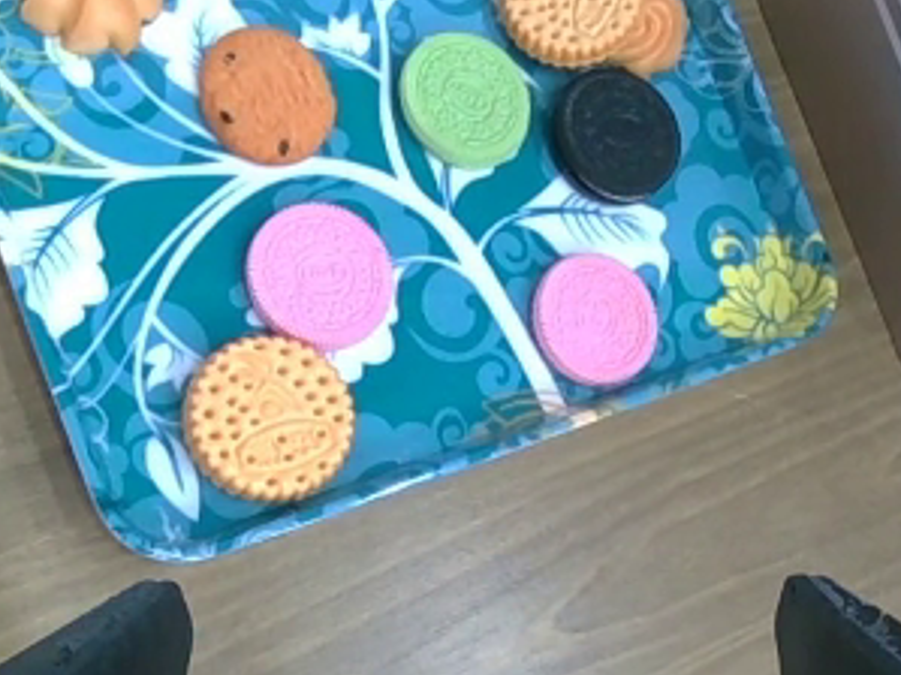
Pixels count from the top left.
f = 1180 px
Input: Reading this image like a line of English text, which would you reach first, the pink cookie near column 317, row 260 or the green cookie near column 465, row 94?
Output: The pink cookie
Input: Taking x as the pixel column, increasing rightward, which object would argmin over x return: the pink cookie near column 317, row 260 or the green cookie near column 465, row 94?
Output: The pink cookie
